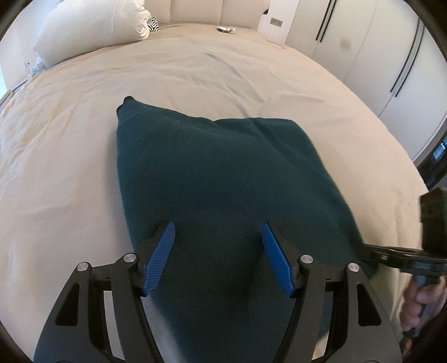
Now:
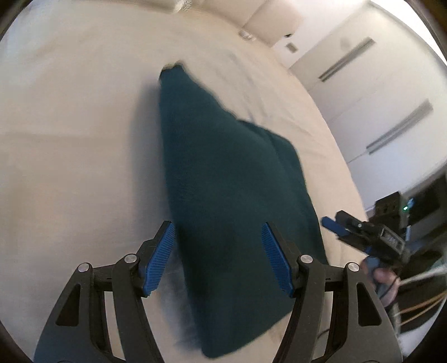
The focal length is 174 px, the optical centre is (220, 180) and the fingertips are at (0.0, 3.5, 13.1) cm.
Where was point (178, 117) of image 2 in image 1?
[138, 147]
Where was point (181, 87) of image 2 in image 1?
[139, 116]
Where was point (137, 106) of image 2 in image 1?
[109, 154]
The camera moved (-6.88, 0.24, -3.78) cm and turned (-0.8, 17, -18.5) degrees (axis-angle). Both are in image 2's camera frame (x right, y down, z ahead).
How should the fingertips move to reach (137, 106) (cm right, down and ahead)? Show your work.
In image 1: (109, 154)
Lens distortion: too large to triangulate
Depth by eye ~ 17.6 cm
Right of the camera ~ -9.9 cm
Down from the camera ~ -8.8 cm
Offset = (right, down, depth) - fingertips = (-9.9, -8.8, 17.6) - (0.0, 3.5, 13.1) = (-9.9, -12.3, 4.5) cm
Is that point where the fingertips would close? no
